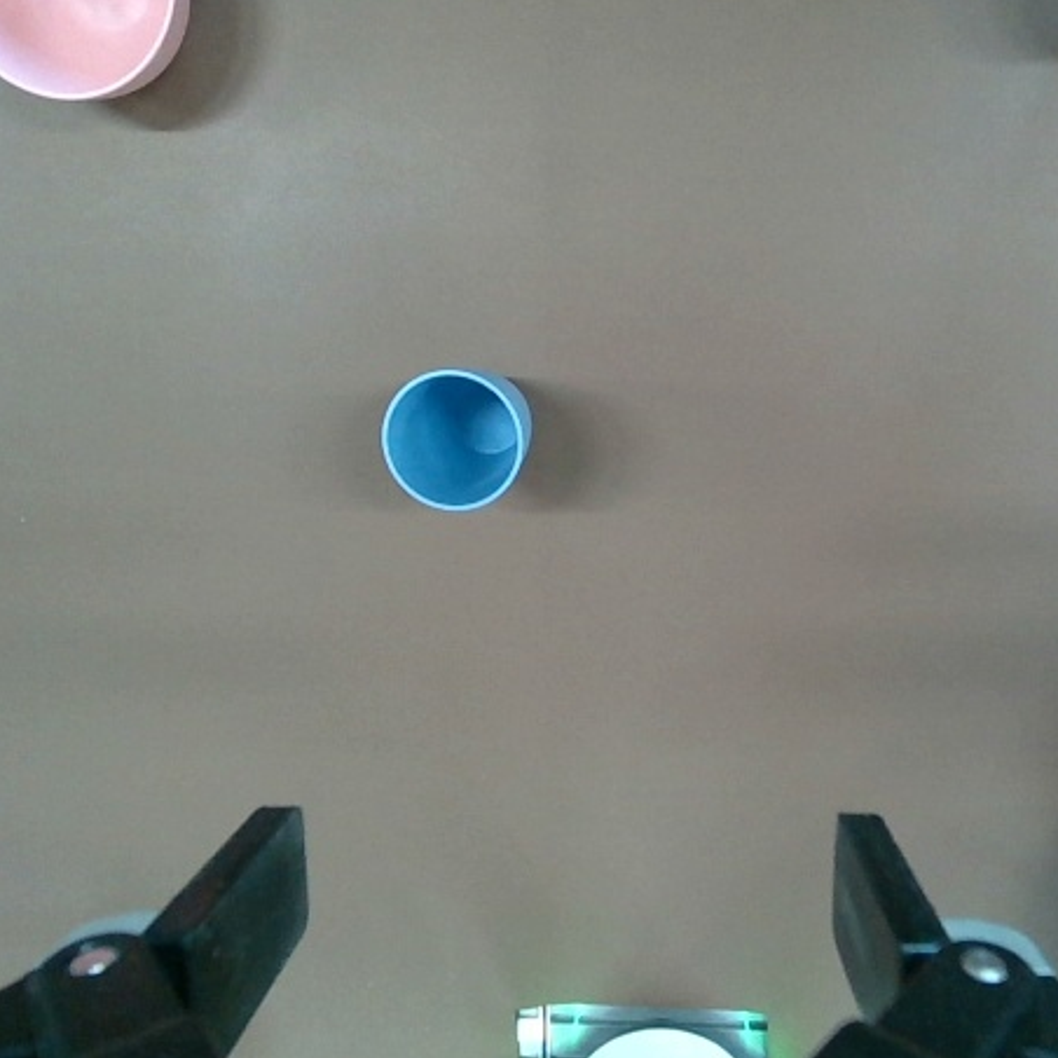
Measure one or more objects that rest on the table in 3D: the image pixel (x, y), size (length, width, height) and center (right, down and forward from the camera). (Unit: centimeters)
blue cup: [450, 438], [7.9, 7.4, 10.0], [-3.5, -5.9, 56.6] cm

